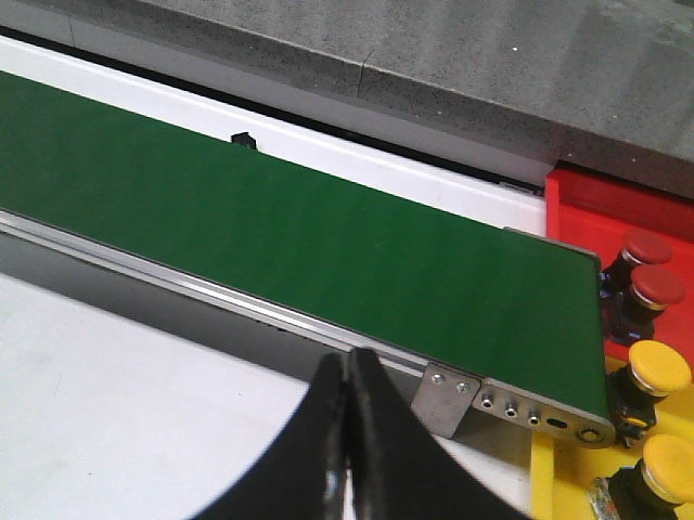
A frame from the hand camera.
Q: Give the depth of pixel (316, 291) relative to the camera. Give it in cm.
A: ~34.7 centimetres.
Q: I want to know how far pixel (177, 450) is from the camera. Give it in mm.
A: ~330 millimetres.
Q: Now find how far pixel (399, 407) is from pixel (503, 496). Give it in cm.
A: ~30.0 centimetres.
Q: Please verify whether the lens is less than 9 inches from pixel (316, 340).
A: Nope.
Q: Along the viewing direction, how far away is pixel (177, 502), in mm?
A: ~309 millimetres.
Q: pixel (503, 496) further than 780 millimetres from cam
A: Nope.
